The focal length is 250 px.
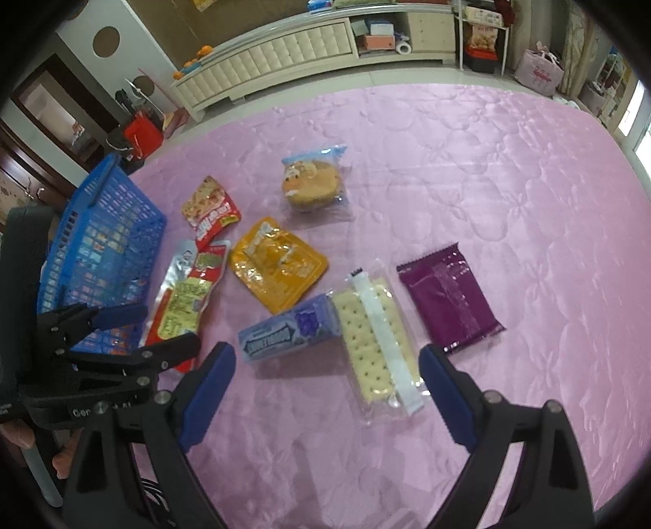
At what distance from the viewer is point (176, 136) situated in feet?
4.36

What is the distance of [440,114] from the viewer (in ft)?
0.78

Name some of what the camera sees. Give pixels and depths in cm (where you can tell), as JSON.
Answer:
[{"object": "pale purple box", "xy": [291, 328], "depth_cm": 16.4}, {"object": "pink bag", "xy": [539, 71]}, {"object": "dark purple packet", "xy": [450, 299], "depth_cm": 16.9}, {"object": "cream padded cabinet", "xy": [281, 53]}, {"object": "pink quilted bed", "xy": [468, 171], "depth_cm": 20.4}]

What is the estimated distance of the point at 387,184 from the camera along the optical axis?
22.2 cm

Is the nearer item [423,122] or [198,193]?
[423,122]

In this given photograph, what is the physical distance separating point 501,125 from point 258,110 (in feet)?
4.24

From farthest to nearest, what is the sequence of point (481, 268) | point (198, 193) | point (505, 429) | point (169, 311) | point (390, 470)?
1. point (198, 193)
2. point (169, 311)
3. point (481, 268)
4. point (390, 470)
5. point (505, 429)

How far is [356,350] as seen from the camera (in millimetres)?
166

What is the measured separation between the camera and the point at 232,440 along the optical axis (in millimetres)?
174

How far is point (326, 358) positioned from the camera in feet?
0.60

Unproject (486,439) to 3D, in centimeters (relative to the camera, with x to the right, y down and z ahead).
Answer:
(4.6, 4.7, 4.9)

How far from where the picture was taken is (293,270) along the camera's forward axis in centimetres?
21.1

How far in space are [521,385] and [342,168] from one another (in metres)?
0.26

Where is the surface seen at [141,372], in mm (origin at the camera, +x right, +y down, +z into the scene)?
(-107, 55, 106)

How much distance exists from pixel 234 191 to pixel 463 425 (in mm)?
304

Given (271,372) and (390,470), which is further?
(271,372)

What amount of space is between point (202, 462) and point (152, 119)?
6.977 ft

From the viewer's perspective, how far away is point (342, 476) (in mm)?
146
